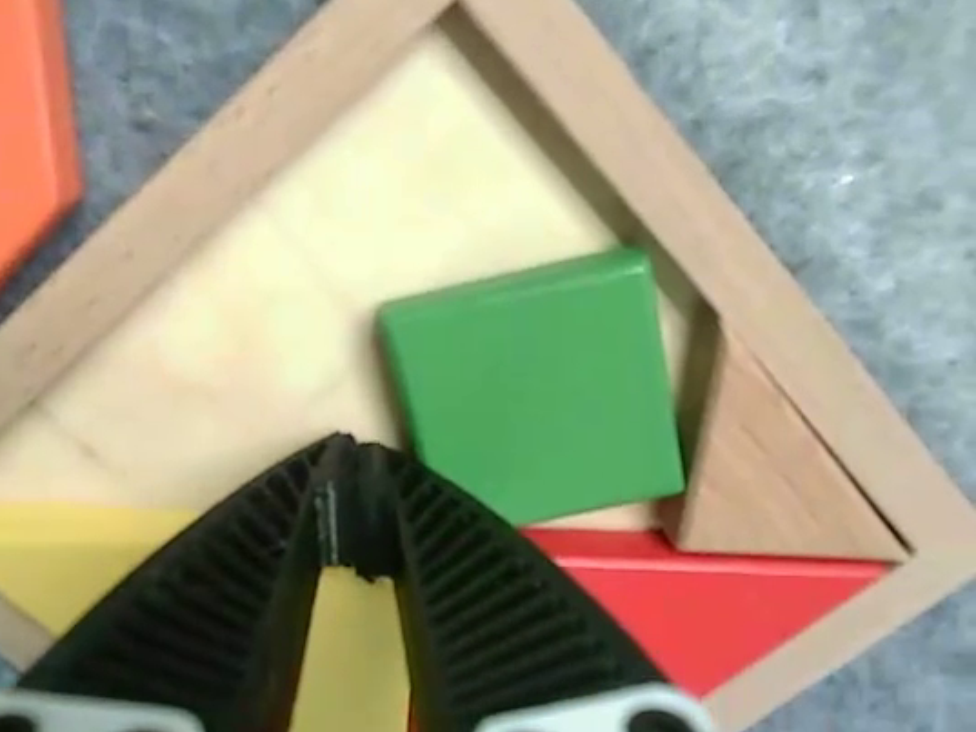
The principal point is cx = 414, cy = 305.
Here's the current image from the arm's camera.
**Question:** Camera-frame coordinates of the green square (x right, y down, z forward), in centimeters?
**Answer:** 1.5, 0.9, 10.7

